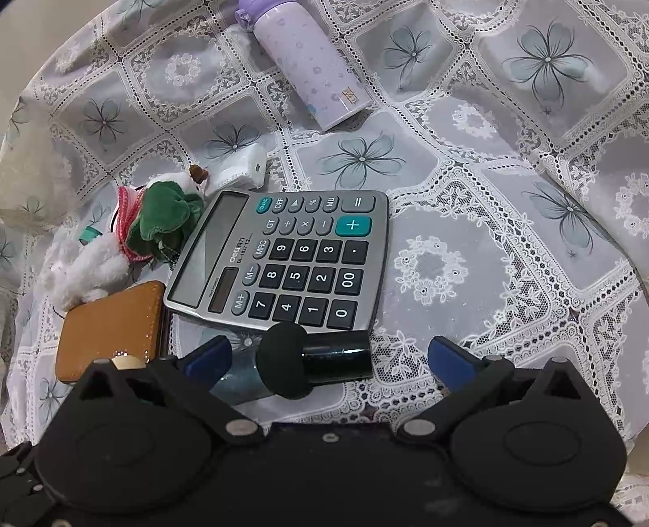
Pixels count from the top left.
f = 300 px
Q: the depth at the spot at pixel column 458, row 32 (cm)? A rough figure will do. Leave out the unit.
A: 21
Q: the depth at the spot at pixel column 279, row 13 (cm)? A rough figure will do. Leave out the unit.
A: 23
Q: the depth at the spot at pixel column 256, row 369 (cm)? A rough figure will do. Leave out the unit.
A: 16
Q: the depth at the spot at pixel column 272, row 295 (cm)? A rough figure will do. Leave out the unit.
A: 18
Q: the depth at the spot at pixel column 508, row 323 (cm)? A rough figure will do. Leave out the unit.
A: 14
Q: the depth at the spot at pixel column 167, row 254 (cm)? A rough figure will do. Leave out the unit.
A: 24
